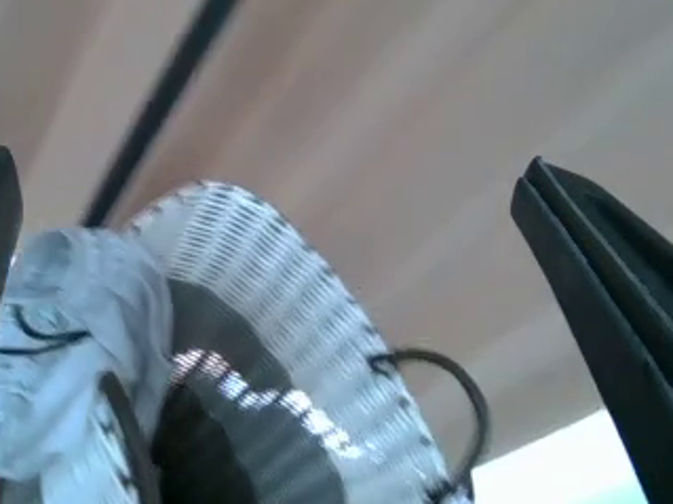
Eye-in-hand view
Estimate depth: the spot at (368, 494).
Options: 34.6cm | 66.8cm
66.8cm
Say the depth of the spot at (41, 70).
Options: 110.3cm | 66.6cm
66.6cm
From the camera, how far is the spot at (444, 186)?
Options: 7.9cm | 36.1cm | 16.9cm | 77.1cm
77.1cm
Figure out whether the spot at (15, 422) or the spot at (237, 372) is nearer the camera.
Options: the spot at (15, 422) | the spot at (237, 372)
the spot at (15, 422)
Estimate depth: the spot at (34, 279).
Options: 70.8cm | 126.6cm | 226.4cm | 39.6cm
39.6cm
Is the spot at (638, 140) less than 53cm out from the lens?
Options: No | Yes
No
